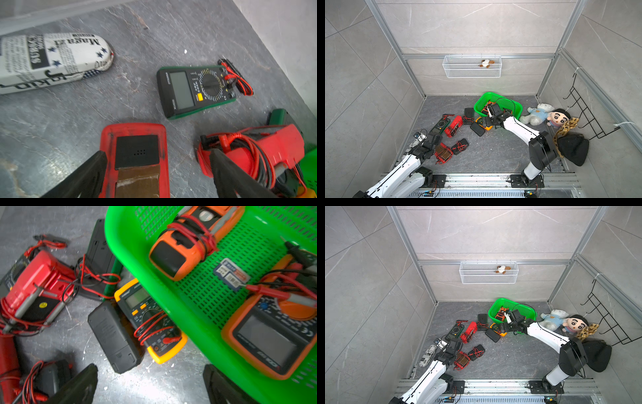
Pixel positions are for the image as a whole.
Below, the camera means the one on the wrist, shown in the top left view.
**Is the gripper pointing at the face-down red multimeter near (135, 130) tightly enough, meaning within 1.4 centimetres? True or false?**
false

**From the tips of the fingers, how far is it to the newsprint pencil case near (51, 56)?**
about 16 centimetres

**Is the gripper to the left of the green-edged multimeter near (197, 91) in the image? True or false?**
true

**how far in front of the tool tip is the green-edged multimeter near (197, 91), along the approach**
about 12 centimetres

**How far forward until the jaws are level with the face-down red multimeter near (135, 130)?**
about 5 centimetres

